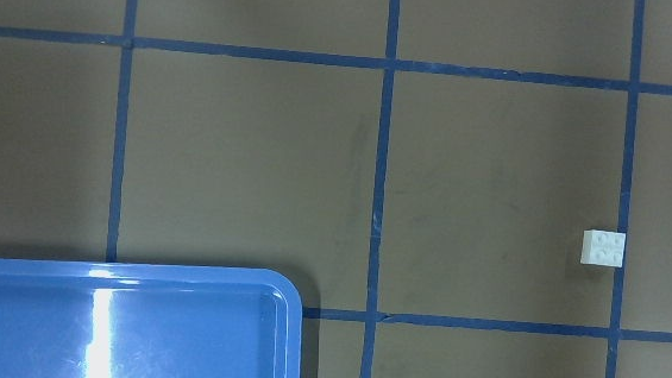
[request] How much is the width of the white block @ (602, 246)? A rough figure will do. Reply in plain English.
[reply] A grasp on the white block @ (602, 246) requires a jaw opening of about 37mm.
